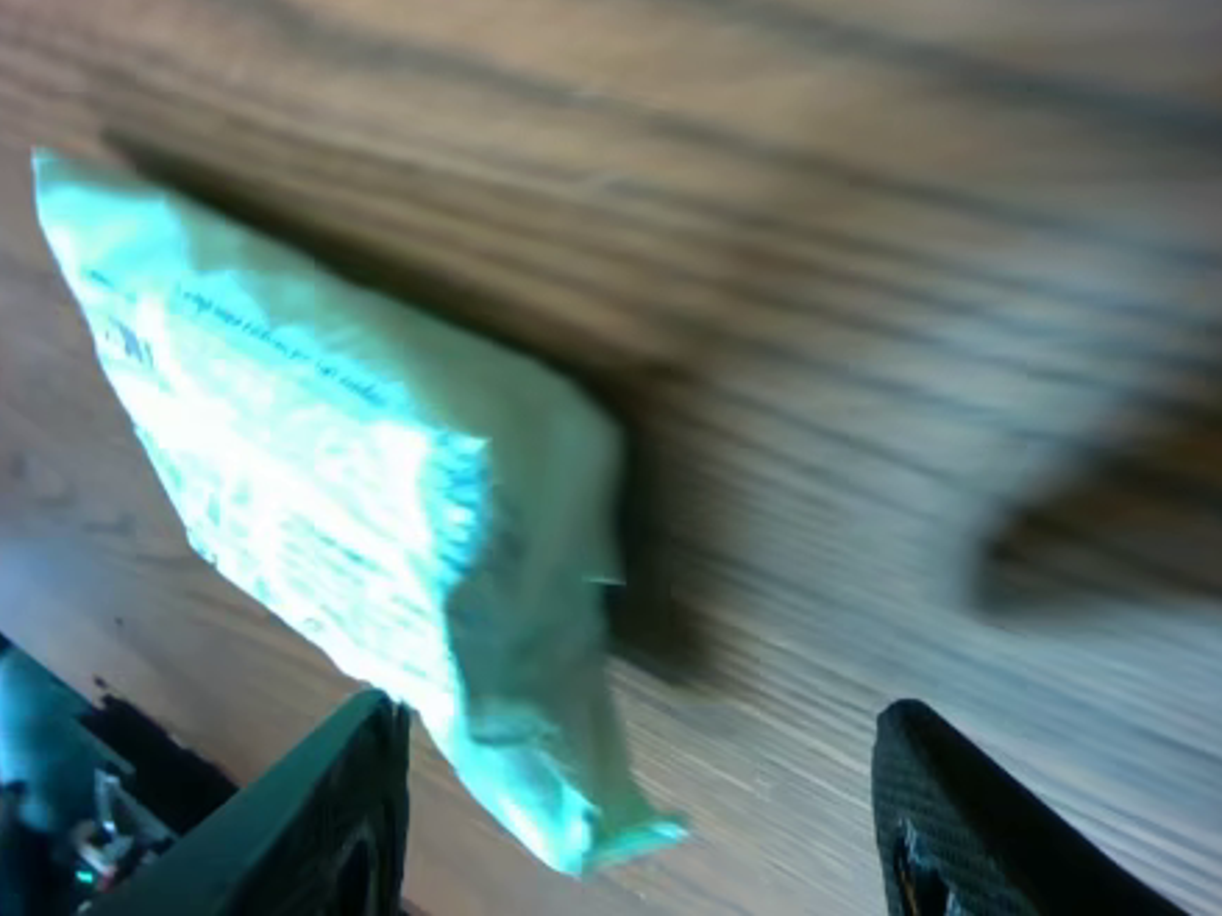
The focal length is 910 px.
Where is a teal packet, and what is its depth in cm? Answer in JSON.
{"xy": [340, 510], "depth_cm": 11.3}
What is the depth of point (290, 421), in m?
0.11
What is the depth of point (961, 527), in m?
0.10
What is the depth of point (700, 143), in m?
0.09
